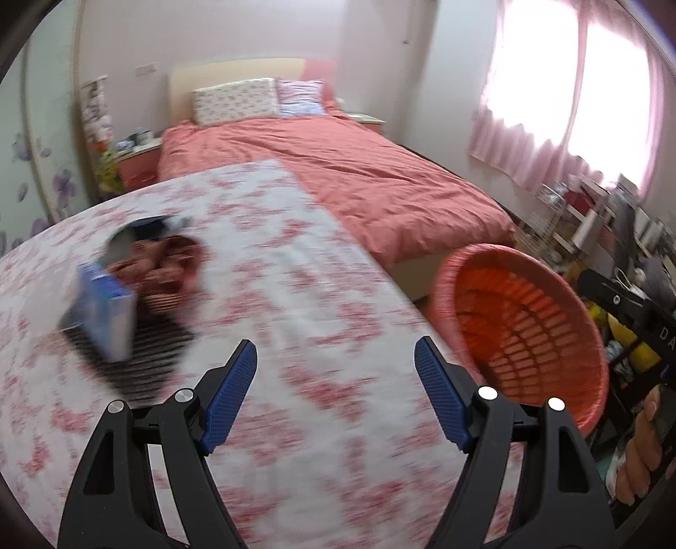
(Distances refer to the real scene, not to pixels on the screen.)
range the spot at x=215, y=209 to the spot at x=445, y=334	29.6 centimetres.
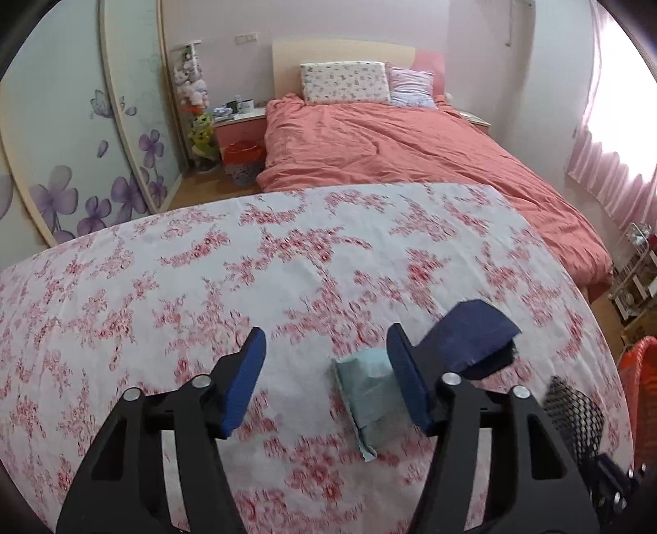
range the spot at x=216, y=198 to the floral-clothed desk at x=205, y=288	168.2 centimetres.
